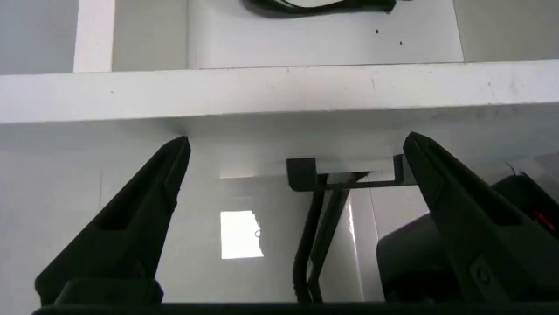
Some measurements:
depth reading for the surface at (x=413, y=20) - 30.0 cm
camera depth of the surface at (x=376, y=47) - 29.3 cm
sensor-to-surface at (x=314, y=53) distance - 29.1 cm
depth of the surface at (x=424, y=40) - 29.6 cm
